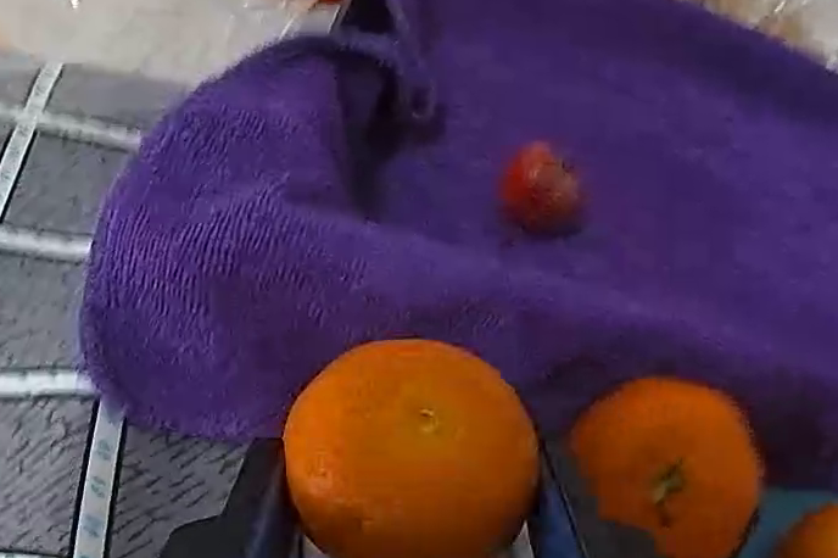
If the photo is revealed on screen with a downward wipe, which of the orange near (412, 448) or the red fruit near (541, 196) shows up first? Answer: The red fruit
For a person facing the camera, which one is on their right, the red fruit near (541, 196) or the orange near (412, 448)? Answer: The orange
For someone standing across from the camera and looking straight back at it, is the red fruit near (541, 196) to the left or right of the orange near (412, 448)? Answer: Left
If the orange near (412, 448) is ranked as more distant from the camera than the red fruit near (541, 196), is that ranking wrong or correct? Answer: Wrong
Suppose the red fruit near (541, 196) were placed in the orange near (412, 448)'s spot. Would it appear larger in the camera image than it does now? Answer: Yes
